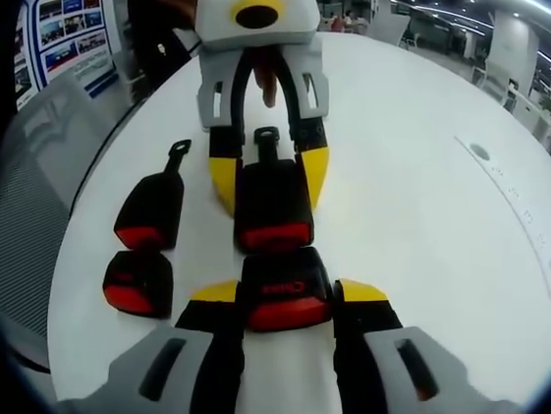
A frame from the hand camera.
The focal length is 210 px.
How much distance separates the camera from the spot at pixel (354, 97)? Use centimeters.
Answer: 27.0 centimeters
Quick one: depth of the spot at pixel (456, 205)? Use centimeters.
Answer: 14.3 centimeters
Between the spot at pixel (170, 96) and the spot at pixel (439, 226), what's the distance? Use centimeters.
Answer: 51.5 centimeters
